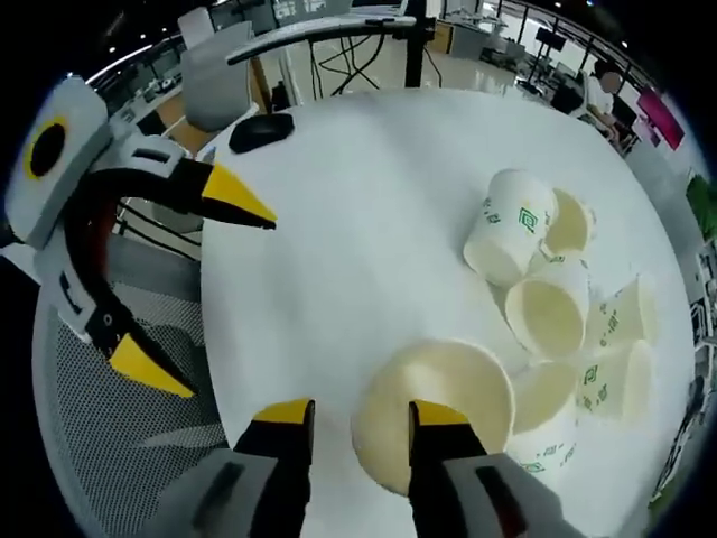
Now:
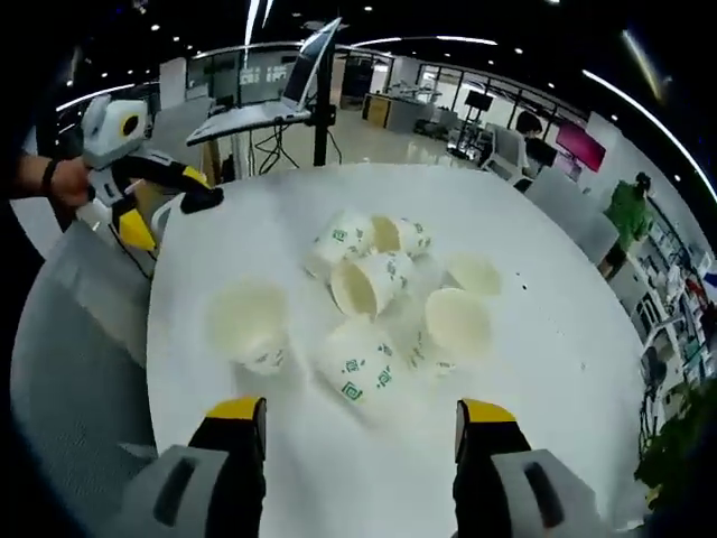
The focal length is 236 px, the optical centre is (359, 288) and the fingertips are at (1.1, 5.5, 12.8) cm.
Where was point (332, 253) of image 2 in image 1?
[517, 248]
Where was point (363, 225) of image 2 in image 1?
[549, 206]
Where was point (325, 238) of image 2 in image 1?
[507, 220]
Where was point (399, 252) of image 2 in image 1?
[585, 258]
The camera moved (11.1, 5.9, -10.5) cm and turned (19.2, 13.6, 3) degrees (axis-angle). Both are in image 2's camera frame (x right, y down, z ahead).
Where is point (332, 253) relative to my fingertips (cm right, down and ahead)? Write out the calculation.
Match in image 1: (517, 248)
Lens distortion: too large to triangulate
Depth ≈ 26.9 cm
Right of the camera = (x − centre x) × depth / focal length = (332 − 359) × 26.9 / 236 = -3.1 cm
Down from the camera = (y − centre y) × depth / focal length = (253 − 288) × 26.9 / 236 = -4.0 cm
Offset = (right, down, depth) − fingertips = (-3.1, -4.0, 26.9) − (1.1, 5.5, 12.8) = (-4.2, -9.5, 14.1) cm
Between the fingers? no
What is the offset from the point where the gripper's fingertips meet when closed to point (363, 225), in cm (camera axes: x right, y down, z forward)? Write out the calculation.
Match in image 1: (549, 206)
Lens distortion: too large to triangulate
Depth ≈ 29.4 cm
Right of the camera ≈ 0.5 cm
Down from the camera ≈ -8.0 cm
Offset = (right, down, depth) − fingertips = (0.5, -8.0, 29.4) − (1.1, 5.5, 12.8) = (-0.6, -13.5, 16.6) cm
Between the fingers? no
